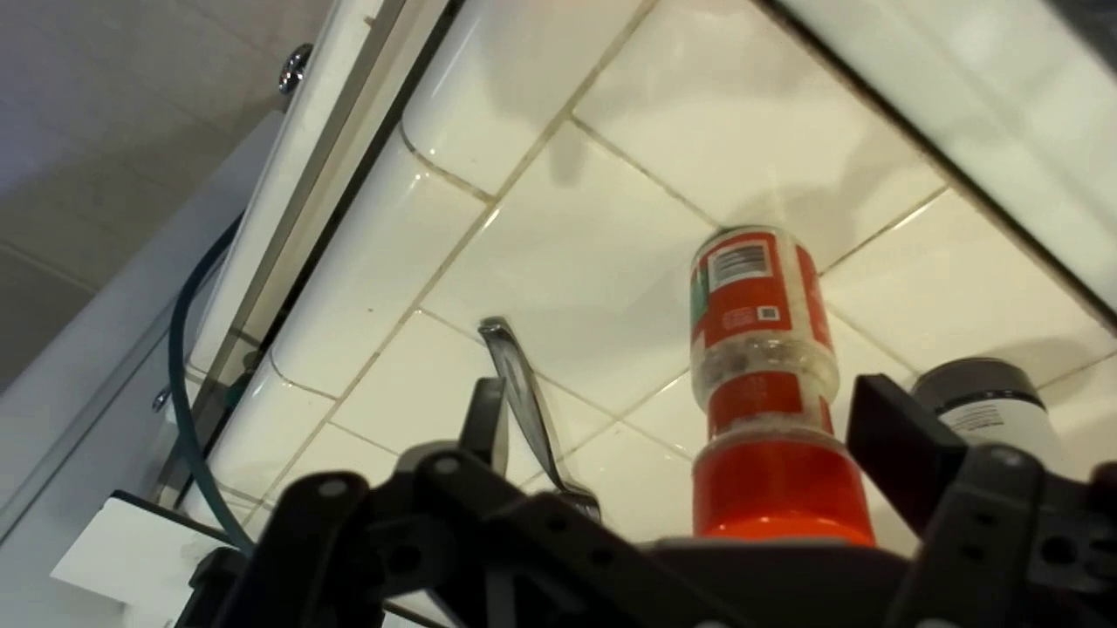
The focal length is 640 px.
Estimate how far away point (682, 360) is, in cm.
29.0
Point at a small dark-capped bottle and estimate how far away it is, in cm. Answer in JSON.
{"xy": [996, 406], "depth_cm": 23.5}
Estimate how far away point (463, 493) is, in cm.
10.5
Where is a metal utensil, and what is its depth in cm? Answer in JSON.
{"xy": [524, 392], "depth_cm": 30.9}
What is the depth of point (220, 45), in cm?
119.7
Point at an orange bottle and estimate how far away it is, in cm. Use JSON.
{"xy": [760, 296], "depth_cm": 20.2}
